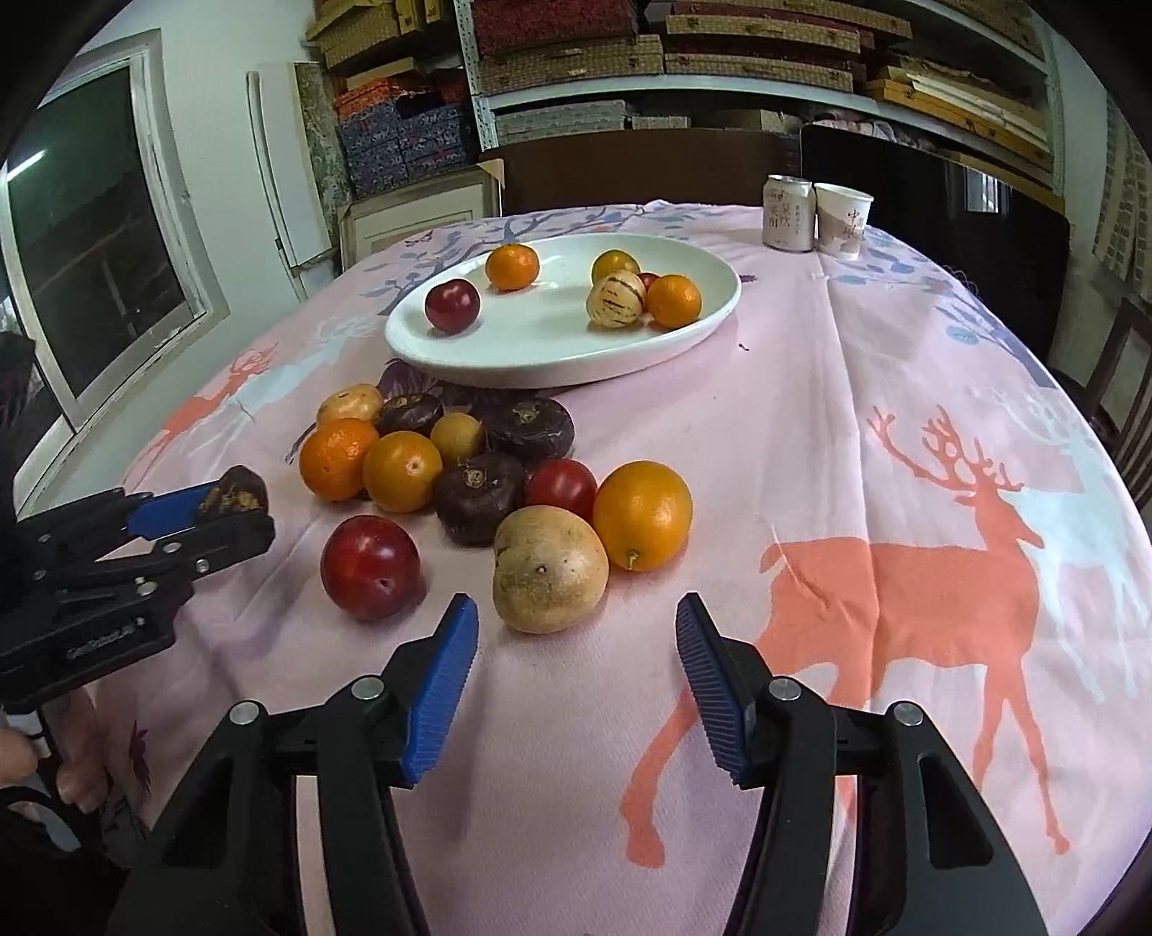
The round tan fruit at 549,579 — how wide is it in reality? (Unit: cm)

3.5

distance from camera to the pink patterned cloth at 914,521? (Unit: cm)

15.3

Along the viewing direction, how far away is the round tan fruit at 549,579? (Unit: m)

0.129

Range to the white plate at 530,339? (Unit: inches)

11.4

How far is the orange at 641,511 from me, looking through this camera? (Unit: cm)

14.6

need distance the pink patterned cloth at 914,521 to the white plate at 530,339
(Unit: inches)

10.0

